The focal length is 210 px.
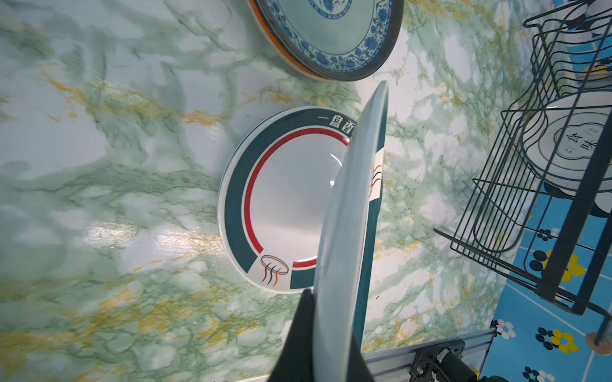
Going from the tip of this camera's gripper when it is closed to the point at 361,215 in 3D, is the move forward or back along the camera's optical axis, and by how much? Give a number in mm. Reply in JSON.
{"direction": "back", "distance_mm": 22}

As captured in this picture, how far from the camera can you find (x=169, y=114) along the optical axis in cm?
16.4

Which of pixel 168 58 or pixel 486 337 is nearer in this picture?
pixel 168 58

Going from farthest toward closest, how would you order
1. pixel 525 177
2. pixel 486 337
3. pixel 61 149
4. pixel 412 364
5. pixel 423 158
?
pixel 486 337 > pixel 525 177 > pixel 412 364 > pixel 423 158 > pixel 61 149

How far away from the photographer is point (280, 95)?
0.203 metres

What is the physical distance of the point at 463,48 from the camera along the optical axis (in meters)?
0.323

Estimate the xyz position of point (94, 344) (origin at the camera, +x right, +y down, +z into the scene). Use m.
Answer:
(-0.175, 0.122, 0.169)

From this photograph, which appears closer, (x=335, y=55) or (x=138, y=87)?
(x=138, y=87)

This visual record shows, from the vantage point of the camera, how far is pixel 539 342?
0.588m

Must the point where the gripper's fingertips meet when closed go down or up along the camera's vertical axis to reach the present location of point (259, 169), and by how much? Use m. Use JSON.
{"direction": "up", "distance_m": 0.059}

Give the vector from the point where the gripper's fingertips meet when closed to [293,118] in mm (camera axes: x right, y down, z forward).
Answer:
(-20, -102, 97)

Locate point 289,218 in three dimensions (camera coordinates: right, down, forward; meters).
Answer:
(-0.028, 0.039, 0.231)

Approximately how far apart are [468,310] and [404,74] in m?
0.563

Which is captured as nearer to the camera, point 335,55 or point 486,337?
point 335,55

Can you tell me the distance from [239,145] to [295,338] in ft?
0.469

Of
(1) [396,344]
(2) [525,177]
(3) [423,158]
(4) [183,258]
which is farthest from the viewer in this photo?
(2) [525,177]

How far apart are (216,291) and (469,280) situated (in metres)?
0.549

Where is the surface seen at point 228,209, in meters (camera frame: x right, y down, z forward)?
(-0.074, 0.024, 0.180)

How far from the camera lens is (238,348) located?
234 mm

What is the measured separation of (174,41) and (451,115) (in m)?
0.367

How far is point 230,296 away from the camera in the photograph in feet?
0.713

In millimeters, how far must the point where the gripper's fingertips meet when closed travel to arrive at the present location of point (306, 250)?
154

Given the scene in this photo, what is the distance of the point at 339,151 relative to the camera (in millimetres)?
235

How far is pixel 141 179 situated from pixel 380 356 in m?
0.436

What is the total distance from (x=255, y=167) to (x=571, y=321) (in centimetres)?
87.2

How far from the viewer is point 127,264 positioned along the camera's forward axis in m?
0.169

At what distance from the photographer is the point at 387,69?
0.259 meters
